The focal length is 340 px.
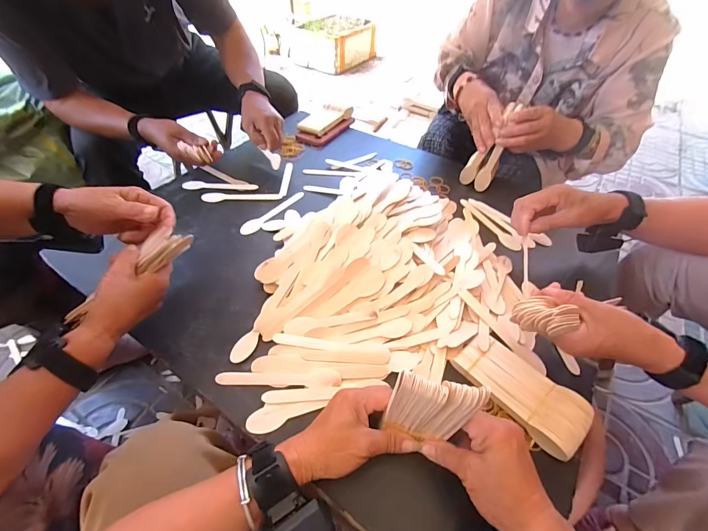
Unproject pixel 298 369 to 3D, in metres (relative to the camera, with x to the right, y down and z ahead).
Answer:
(-0.071, 0.132, 0.434)

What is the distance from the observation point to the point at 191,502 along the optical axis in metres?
0.303

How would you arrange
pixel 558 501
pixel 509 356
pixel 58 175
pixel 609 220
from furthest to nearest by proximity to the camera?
pixel 58 175, pixel 609 220, pixel 509 356, pixel 558 501

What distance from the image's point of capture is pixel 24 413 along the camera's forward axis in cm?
32.8

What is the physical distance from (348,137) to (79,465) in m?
0.801

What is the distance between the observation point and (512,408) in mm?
409

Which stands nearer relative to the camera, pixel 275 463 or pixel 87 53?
pixel 275 463

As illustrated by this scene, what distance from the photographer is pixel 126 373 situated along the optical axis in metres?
0.891

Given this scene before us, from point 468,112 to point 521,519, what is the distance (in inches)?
26.22

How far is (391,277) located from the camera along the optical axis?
0.512 meters

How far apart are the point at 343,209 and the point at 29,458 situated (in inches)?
19.14

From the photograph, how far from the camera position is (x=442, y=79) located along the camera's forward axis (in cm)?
79.6

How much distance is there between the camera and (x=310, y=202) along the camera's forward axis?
26.31 inches

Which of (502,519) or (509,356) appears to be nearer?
(502,519)

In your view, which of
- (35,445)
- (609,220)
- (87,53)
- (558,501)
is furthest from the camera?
(87,53)

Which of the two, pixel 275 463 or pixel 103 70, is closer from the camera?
pixel 275 463

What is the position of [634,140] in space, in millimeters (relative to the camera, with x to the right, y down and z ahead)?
(605, -269, 739)

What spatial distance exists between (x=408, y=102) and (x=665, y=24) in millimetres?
807

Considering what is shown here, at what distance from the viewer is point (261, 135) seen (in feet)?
2.288

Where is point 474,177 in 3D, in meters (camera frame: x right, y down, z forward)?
(0.255, -0.185, 0.725)

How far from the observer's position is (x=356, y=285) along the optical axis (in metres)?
0.502

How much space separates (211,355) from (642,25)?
97.6 cm

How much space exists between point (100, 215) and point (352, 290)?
12.96 inches
